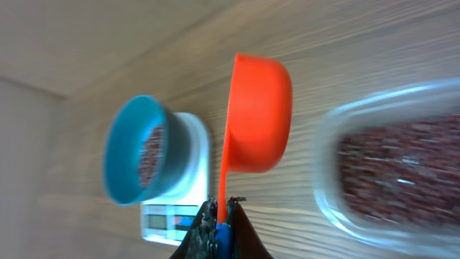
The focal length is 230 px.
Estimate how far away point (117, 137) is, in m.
0.41
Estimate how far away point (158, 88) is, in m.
0.54
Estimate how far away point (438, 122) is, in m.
0.20
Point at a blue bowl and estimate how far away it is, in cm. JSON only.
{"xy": [142, 114], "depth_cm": 40.7}
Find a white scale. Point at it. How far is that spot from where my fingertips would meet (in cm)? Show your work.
Where the fingertips would meet: pixel (227, 214), depth: about 9.5 cm
White scale: pixel (168, 211), depth: about 38.9 cm
Ahead = object depth - fingertip depth = 38.9 - 9.5 = 29.4 cm
Right of the fingertips: about -9.9 cm
Down from the fingertips: about 10.5 cm
Straight-line distance = sqrt(ahead^2 + right^2 + down^2) = sqrt(29.4^2 + (-9.9)^2 + 10.5^2) = 32.8 cm
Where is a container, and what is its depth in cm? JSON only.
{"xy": [422, 100], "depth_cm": 18.0}
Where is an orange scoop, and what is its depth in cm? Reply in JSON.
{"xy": [259, 111], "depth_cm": 8.7}
